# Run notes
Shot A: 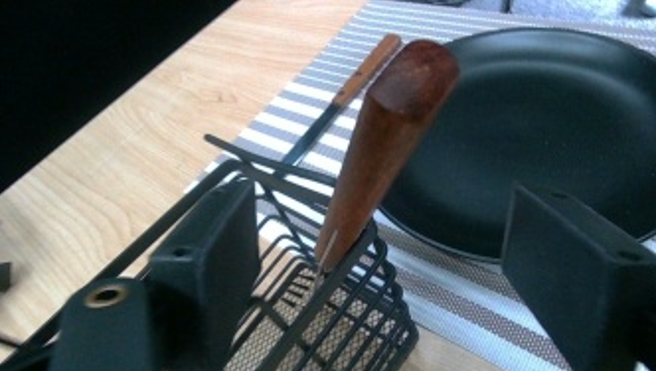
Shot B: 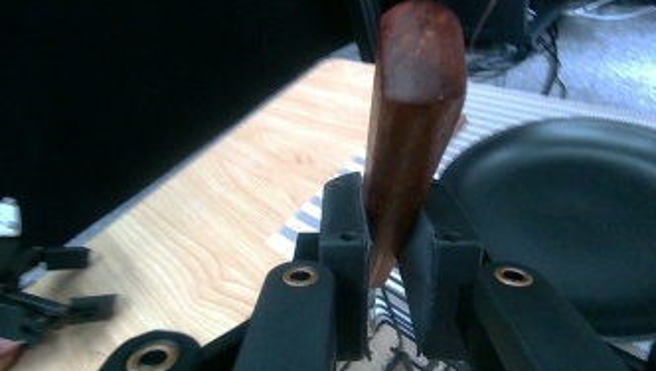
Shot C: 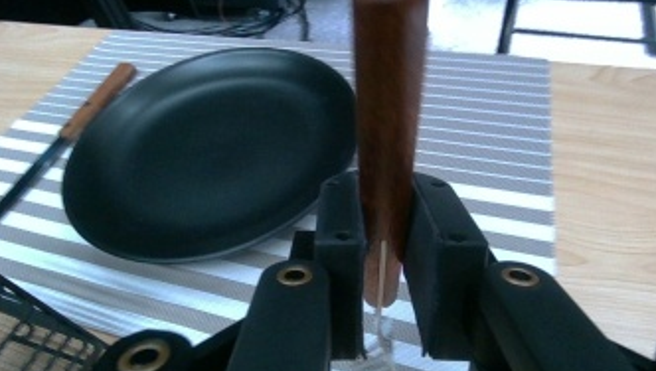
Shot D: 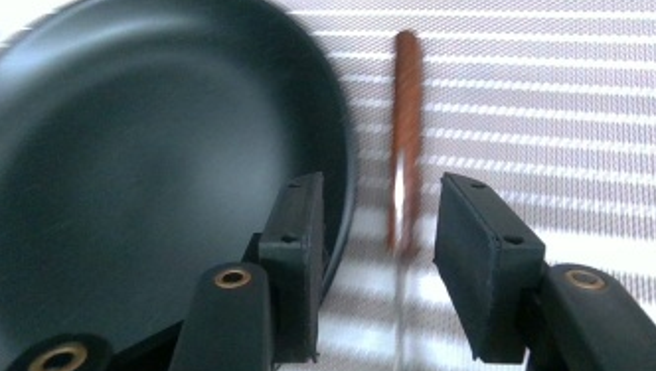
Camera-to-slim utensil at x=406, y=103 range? 18.0 cm.
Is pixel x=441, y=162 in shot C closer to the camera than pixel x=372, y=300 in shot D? No.
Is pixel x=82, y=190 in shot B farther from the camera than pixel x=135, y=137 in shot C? Yes.
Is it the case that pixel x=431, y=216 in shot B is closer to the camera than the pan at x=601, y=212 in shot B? Yes.
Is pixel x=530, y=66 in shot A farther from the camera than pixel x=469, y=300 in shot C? Yes.
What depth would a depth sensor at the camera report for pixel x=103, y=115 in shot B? 104.4 cm.
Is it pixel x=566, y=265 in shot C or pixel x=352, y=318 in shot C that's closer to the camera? Pixel x=352, y=318 in shot C.
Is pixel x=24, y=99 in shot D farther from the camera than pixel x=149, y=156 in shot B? No.
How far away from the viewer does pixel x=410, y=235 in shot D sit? 17.0 cm.
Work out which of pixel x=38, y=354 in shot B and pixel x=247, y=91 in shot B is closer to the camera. Pixel x=38, y=354 in shot B.
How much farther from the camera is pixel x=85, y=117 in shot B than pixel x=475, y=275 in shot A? 76.7 cm.
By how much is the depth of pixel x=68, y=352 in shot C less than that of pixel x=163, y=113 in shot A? 21.8 cm.
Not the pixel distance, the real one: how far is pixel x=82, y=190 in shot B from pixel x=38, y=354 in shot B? 74.5 cm.
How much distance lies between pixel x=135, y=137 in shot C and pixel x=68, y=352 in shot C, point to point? 16.3 cm.
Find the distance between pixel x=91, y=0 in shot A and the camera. 102.1 cm.
